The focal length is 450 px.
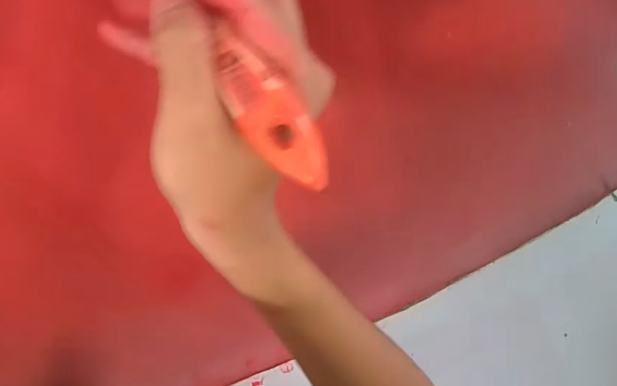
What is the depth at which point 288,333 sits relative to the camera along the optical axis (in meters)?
0.239

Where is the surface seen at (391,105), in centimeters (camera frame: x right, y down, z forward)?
(6.6, -7.0, 34.9)

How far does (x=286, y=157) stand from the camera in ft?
0.544

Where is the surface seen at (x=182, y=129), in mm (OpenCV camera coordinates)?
(-48, -25, 165)

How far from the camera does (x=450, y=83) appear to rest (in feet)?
1.189

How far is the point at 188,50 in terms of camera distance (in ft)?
0.516

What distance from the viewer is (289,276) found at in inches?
8.56

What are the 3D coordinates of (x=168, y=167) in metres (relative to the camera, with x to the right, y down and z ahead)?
(-0.055, -0.011, 0.173)

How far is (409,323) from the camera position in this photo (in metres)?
0.743

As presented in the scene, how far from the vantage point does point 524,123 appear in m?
0.463

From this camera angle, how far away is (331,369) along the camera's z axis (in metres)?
0.248

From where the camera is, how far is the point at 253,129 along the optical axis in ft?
0.546
